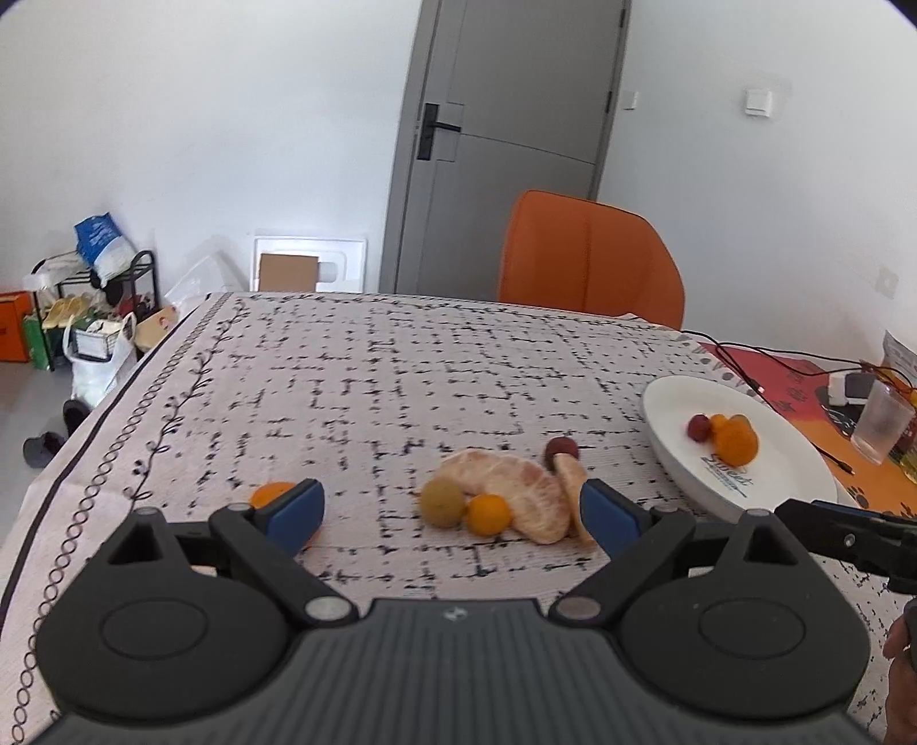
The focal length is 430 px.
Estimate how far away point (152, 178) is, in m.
1.26
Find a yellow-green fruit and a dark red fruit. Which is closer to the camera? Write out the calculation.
Yellow-green fruit: at (443, 503), depth ≈ 22.6 cm
Dark red fruit: at (560, 449), depth ≈ 28.2 cm
Depths: 22.6 < 28.2
Answer: yellow-green fruit
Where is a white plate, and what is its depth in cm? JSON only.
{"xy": [774, 487], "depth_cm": 29.2}
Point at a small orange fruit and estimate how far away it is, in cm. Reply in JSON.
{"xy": [489, 514], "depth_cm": 22.5}
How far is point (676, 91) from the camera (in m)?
1.10
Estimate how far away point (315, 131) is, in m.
1.36
